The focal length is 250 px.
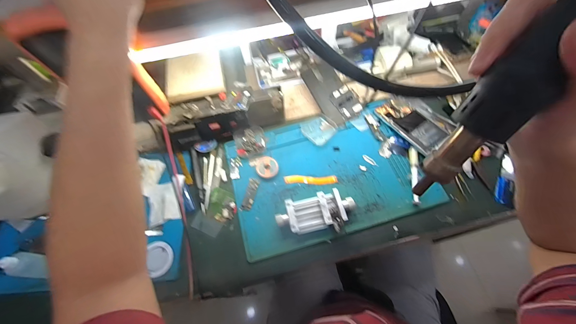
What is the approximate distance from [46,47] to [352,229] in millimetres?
480

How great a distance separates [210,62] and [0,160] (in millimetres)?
342

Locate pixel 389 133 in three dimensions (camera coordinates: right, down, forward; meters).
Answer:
(0.211, -0.059, 0.519)

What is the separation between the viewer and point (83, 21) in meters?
0.204

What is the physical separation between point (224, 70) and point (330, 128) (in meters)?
0.252

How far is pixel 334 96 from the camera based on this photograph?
55.0cm

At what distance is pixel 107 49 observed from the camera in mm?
216

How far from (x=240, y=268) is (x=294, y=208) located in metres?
0.139

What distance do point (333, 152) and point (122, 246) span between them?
0.384 metres

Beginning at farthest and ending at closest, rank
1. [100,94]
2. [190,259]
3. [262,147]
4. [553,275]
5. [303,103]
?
[303,103] > [262,147] > [190,259] > [553,275] > [100,94]

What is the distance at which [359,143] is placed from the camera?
515 mm

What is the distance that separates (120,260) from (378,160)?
1.431ft

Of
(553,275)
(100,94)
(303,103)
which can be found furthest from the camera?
(303,103)

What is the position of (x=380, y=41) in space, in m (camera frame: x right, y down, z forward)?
(0.227, -0.297, 0.609)

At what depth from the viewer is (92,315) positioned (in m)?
0.223

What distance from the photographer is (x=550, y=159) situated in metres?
0.207

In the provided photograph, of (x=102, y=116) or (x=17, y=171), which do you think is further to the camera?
(x=17, y=171)

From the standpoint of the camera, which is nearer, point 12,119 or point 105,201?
point 105,201

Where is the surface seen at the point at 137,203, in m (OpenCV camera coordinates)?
(-0.156, 0.043, 0.258)

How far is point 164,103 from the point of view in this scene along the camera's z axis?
1.288 ft

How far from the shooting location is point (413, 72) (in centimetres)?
56.8

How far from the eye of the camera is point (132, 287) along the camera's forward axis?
24.7 centimetres

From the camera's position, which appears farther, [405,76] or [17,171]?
[405,76]
